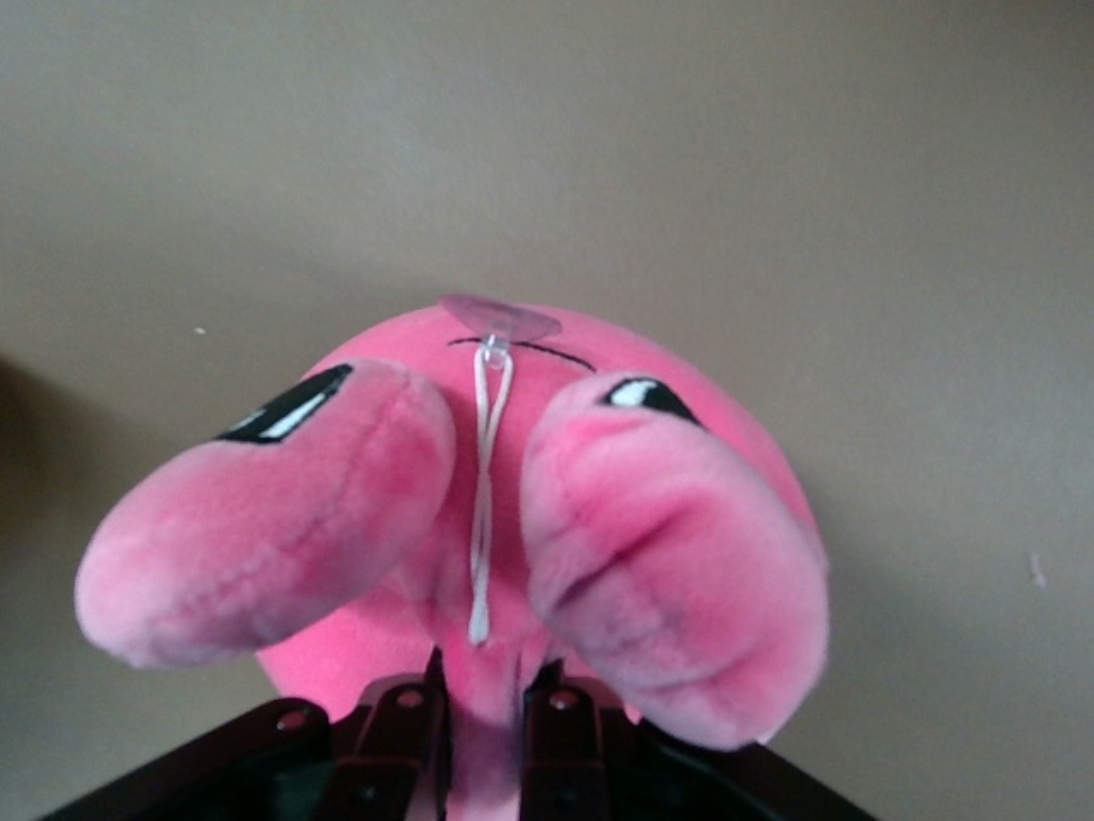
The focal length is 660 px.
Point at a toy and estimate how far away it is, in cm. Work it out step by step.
Position in the image: (564, 515)
Endpoints: (234, 426), (801, 699)
Apparent size = sqrt((801 - 234)**2 + (699 - 426)**2) = 629 px
Actual size ~ 10.3 cm
Distance from the camera = focal length * actual size / apparent size = 660 * 10.3 / 629 = 10.8 cm
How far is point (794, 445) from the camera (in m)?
0.26
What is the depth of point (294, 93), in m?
0.27
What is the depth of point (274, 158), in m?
0.27
